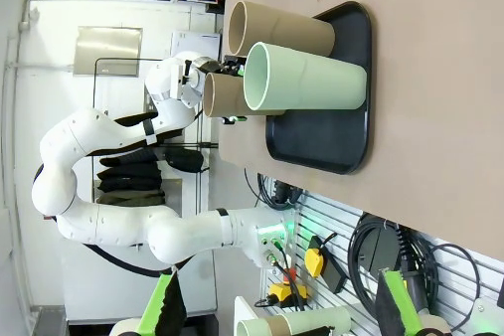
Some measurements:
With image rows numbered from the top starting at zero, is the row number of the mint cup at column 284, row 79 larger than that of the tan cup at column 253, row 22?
yes

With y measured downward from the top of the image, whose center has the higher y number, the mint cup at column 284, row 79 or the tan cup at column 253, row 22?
the mint cup

